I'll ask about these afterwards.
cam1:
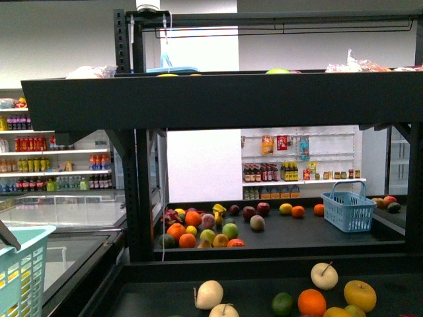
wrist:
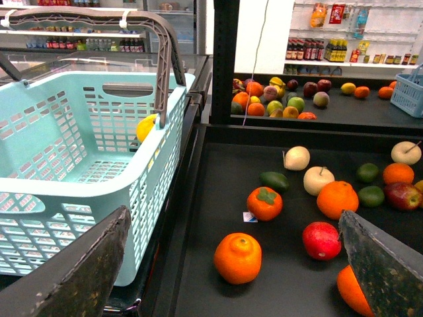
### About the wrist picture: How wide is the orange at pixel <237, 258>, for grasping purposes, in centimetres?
9.1 cm

